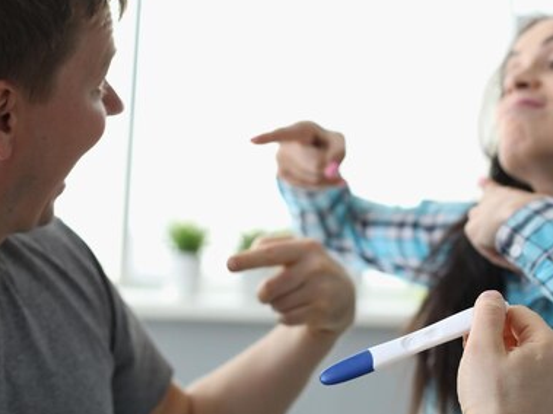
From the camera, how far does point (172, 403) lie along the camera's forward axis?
1407 millimetres

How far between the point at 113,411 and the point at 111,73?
170 centimetres

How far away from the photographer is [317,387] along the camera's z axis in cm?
281

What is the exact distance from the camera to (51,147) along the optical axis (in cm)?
106

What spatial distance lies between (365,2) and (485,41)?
341 mm

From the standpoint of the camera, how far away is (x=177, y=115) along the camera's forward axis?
294cm

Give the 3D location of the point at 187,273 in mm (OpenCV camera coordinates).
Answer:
(-212, 159, 2821)

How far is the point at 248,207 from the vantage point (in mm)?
2996

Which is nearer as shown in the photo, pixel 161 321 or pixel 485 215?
pixel 485 215

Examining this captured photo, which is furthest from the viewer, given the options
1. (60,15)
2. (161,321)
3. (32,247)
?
(161,321)

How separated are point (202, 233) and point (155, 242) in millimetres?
199

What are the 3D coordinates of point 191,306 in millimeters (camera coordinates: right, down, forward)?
(-195, 230, 2719)

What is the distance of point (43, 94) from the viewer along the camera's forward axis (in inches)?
40.8

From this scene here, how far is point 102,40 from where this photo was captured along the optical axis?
3.55 feet

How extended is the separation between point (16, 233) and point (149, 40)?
5.85ft

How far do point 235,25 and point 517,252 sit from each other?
1.80 meters

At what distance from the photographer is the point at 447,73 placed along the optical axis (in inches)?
121

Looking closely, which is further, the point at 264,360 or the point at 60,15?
the point at 264,360

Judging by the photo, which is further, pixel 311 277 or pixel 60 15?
pixel 311 277

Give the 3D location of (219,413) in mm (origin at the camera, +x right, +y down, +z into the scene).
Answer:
(-69, 249, 1417)

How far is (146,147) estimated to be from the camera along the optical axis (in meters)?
2.93

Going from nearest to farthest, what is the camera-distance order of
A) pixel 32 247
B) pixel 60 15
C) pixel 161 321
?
pixel 60 15, pixel 32 247, pixel 161 321

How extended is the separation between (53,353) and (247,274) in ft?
5.45
